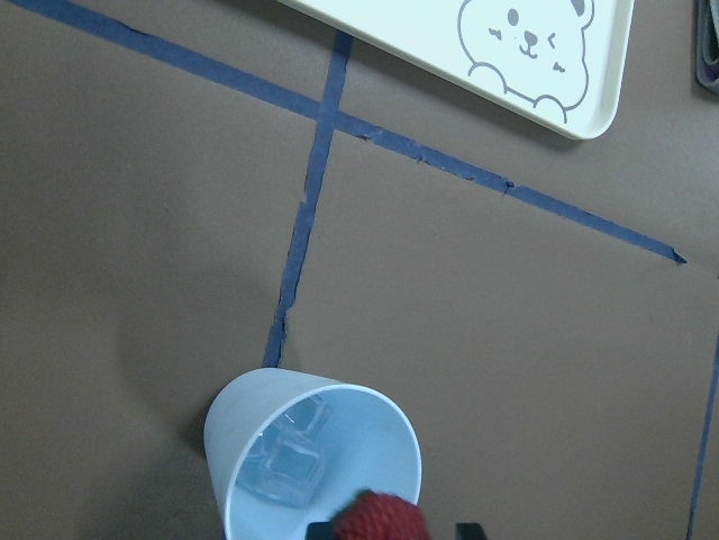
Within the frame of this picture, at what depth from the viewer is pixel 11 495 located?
20.9 cm

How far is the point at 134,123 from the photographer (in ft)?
0.740

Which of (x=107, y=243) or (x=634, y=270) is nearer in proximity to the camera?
(x=107, y=243)

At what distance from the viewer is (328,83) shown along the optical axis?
0.267 m

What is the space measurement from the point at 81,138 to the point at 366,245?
0.465 ft

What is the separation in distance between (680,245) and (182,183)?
37.6 centimetres

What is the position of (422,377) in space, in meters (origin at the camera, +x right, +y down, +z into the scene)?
(0.036, 0.060, 0.301)

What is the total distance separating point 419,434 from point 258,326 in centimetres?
11.7

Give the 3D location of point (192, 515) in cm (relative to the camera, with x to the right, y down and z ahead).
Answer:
(-7.8, 11.3, 24.3)

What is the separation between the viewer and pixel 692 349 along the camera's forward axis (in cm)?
42.5

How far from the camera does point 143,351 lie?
23.1 cm

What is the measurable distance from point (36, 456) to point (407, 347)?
0.598 feet

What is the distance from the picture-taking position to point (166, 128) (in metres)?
0.232

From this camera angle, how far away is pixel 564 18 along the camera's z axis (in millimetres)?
342

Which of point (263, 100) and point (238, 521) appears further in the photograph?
point (263, 100)

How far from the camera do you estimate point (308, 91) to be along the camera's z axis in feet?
0.859

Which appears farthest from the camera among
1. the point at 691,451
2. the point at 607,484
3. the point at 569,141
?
the point at 691,451

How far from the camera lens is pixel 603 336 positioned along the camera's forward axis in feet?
1.226

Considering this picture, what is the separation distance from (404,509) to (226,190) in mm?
160

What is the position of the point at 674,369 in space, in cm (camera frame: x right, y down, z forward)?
(25.0, 7.7, 41.4)

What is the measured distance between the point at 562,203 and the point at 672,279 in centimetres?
13.5

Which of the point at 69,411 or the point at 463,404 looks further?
the point at 463,404

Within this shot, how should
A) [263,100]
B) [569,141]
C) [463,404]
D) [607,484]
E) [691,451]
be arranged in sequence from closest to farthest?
[263,100]
[463,404]
[569,141]
[607,484]
[691,451]
